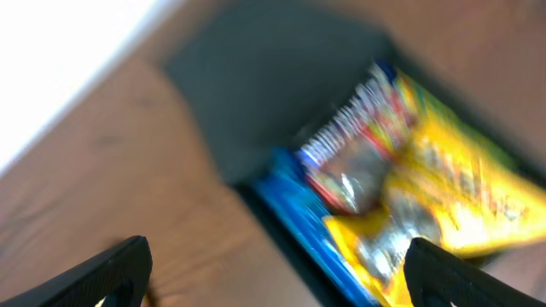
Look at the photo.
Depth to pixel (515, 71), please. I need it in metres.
0.272

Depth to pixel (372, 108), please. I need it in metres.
0.276

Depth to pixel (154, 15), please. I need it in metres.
0.414

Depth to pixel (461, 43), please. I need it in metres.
0.289

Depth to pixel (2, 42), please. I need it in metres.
0.350

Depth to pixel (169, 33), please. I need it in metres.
0.400

